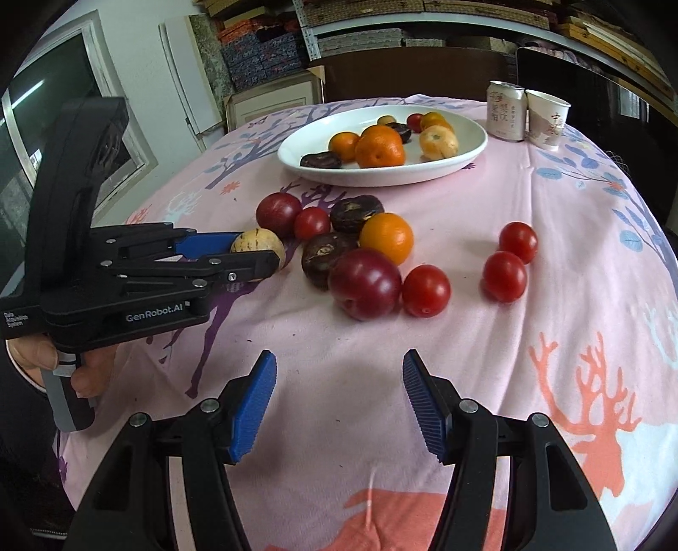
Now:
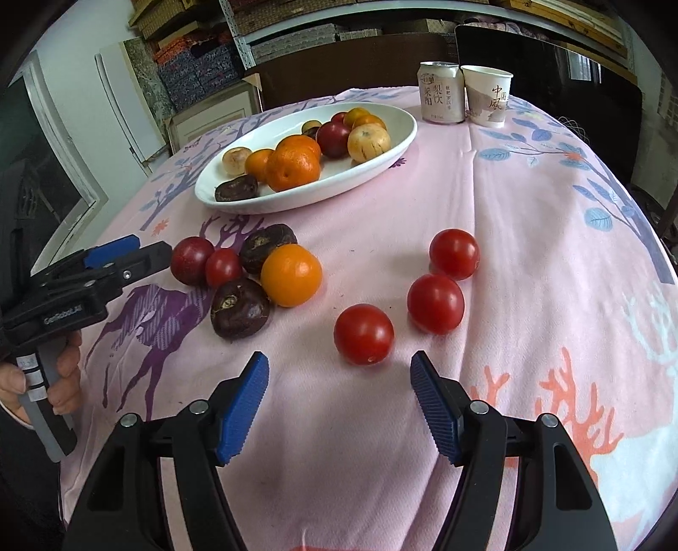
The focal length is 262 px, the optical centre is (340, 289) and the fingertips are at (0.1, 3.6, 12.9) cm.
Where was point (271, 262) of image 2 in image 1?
[371, 222]
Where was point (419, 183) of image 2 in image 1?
[486, 186]
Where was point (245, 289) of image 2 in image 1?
[341, 241]
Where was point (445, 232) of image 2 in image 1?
[512, 223]
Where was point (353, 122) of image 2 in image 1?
[426, 124]
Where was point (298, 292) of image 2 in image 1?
[394, 251]
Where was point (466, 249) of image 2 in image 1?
[529, 239]
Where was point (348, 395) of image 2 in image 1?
[428, 342]
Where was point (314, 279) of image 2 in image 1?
[408, 244]
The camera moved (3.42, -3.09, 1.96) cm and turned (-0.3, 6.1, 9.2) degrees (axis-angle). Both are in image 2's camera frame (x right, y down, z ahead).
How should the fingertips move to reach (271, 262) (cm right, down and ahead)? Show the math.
In image 1: (371, 222)
Lens distortion: small
With the camera's turn undone = (371, 222) rotated by (0.3, -6.1, -9.2) degrees = (332, 219)
Parallax in x = 332 - 271 = 61 px
Pixels from centre = 332 - 340 = -8 px
Depth = (focal length · move right - pixels from centre · move ahead) / parallax = (262 · 3.42 - (-8) · 1.96) / 61 = (896.04 - (-15.68)) / 61 = 911.72 / 61 = 14.9 cm
Right of the camera ≈ -4.1 cm
Down from the camera ≈ -1.6 cm
Offset = (right, down, depth) - fingertips = (-4.1, -1.6, 14.9) - (0.1, 3.6, 12.9) = (-4.2, -5.2, 2.0) cm
Between the fingers? no
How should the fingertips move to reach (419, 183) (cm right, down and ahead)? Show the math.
In image 1: (486, 186)
Lens distortion: too large to triangulate
Estimated depth ≈ 21.0 cm
Right of the camera ≈ 7.0 cm
Down from the camera ≈ -9.3 cm
Offset = (right, down, depth) - fingertips = (7.0, -9.3, 21.0) - (0.1, 3.6, 12.9) = (6.9, -12.9, 8.1) cm
Between the fingers? no
